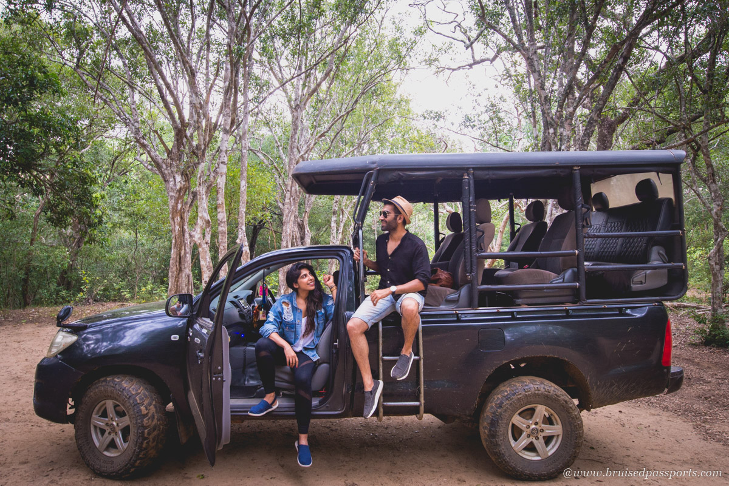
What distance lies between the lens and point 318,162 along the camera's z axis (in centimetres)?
399

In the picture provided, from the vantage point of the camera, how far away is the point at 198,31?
13977 millimetres

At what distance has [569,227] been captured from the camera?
191 inches

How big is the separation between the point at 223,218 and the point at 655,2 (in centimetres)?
953

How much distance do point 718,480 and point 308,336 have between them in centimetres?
352

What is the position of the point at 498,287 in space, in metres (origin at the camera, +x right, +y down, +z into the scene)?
(1.05, 0.35, 3.78)

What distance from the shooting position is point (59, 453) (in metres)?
4.26

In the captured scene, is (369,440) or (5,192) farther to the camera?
(5,192)

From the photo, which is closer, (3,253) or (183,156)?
(183,156)

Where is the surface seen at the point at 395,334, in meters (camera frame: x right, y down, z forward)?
(0.24, 0.73, 3.82)

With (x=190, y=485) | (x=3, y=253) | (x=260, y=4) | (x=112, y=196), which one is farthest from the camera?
(x=112, y=196)

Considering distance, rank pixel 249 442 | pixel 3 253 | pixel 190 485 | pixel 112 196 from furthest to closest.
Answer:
1. pixel 112 196
2. pixel 3 253
3. pixel 249 442
4. pixel 190 485

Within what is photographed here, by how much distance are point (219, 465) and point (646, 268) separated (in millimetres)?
3855

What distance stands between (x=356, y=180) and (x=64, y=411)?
3.09m

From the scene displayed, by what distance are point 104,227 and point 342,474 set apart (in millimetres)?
11733

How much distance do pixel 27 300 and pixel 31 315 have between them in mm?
5067

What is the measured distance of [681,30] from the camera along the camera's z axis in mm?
9117

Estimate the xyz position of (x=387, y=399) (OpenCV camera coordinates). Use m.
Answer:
(0.19, 1.24, 3.81)

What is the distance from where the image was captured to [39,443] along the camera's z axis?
450cm

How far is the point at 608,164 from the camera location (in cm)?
382

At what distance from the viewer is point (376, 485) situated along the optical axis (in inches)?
148

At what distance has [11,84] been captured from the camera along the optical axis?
878 centimetres

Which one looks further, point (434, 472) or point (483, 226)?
point (483, 226)
